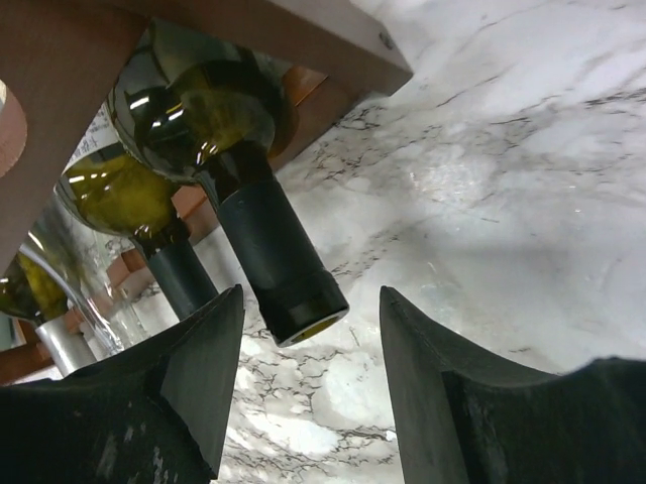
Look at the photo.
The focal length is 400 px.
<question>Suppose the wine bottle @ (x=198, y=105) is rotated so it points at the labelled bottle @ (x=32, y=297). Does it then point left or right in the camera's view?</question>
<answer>Left.</answer>
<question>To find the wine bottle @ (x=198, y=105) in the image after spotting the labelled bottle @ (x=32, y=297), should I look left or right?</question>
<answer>Right.</answer>
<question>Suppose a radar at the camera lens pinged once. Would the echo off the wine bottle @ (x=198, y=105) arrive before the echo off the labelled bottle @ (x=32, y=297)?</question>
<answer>Yes.</answer>
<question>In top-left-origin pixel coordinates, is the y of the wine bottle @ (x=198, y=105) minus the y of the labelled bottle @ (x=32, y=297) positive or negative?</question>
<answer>Negative.</answer>
